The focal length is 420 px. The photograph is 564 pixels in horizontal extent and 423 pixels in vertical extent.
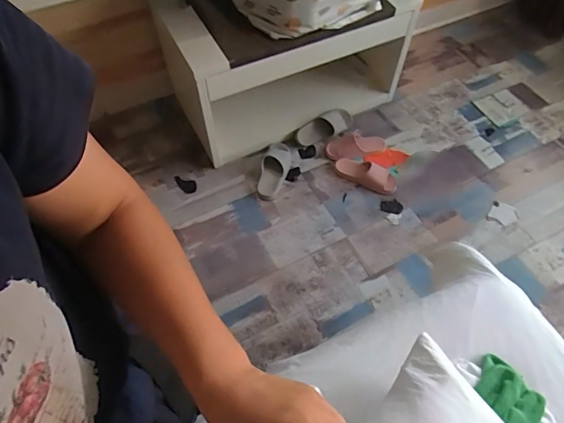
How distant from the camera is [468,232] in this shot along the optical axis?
55.96 inches

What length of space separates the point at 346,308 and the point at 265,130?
679 mm

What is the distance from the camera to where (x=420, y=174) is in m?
1.55

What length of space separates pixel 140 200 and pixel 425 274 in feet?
3.81

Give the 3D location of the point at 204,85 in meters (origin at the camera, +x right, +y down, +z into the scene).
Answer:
(-0.227, -0.370, 1.232)

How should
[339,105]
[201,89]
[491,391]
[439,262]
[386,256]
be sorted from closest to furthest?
[491,391] → [439,262] → [201,89] → [386,256] → [339,105]

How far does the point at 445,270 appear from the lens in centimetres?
107.0

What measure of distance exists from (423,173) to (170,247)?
52.55 inches

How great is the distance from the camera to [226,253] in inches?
55.31

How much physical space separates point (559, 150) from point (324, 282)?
110.1 cm

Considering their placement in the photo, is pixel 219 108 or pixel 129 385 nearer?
pixel 129 385

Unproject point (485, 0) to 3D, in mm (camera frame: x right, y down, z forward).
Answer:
(944, -981, 1944)

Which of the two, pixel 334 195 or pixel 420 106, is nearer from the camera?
pixel 334 195

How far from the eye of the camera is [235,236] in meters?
1.44

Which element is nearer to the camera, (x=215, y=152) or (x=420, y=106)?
(x=215, y=152)

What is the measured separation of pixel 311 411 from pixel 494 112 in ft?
5.71

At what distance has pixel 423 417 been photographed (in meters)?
0.60

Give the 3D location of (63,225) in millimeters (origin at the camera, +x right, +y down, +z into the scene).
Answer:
(-200, 13, 382)

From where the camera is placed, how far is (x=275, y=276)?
4.479 feet

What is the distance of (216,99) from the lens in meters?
1.29

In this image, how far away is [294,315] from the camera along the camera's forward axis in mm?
1298

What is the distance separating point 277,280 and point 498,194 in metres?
0.86

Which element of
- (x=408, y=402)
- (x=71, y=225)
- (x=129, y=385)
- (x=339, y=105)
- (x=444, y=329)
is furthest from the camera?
(x=339, y=105)
